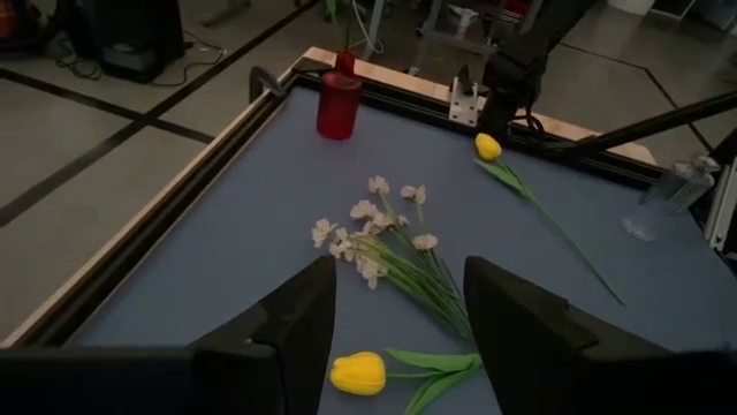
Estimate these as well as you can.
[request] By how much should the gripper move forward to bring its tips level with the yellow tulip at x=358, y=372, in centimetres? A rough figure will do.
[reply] I'd say 14 cm.
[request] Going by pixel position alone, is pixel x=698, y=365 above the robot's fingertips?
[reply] No.
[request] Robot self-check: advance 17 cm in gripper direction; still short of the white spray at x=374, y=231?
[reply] yes
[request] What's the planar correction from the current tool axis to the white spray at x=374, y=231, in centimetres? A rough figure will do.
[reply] The gripper should go 1 cm to the left and 12 cm down.
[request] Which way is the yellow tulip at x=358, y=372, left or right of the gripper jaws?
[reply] Looks like left.
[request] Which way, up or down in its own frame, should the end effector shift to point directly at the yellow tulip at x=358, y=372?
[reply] Move down.
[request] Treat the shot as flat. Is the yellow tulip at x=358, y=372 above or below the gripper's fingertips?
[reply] In the shot, the yellow tulip at x=358, y=372 is below the gripper's fingertips.
